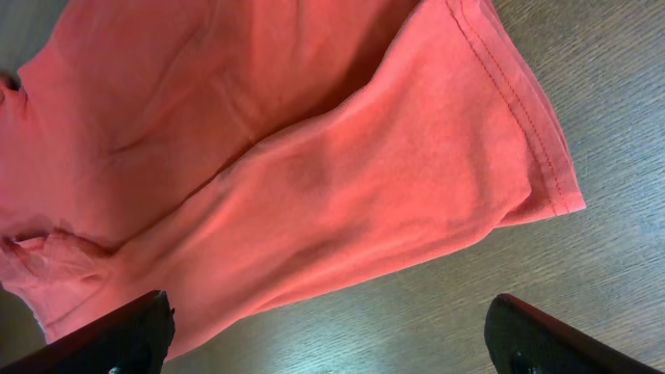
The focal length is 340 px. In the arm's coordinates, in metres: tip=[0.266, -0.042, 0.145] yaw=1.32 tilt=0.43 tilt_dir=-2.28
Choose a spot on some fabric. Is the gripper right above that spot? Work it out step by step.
Fabric: at (264, 150)
Going straight down, the gripper lands at: (415, 187)
Error right in the image ≈ -0.119 m
Error up in the image ≈ 0.019 m
Image right, in the arm's axes = (cos(yaw), sin(yaw)) = (cos(1.32), sin(1.32)) = (0.248, 0.969)
Image up, in the arm's axes = (-sin(yaw), cos(yaw)) = (-0.969, 0.248)
Move = error right * image right + error up * image up = -0.119 * (0.248, 0.969) + 0.019 * (-0.969, 0.248) = (-0.048, -0.111) m
Goal = tip + move = (0.266, -0.042) + (-0.048, -0.111) = (0.218, -0.153) m
Distance to move = sqrt((-0.048)^2 + (-0.111)^2) = 0.121 m
Lined up (within 0.02 m)? 0.121 >= 0.02, so no
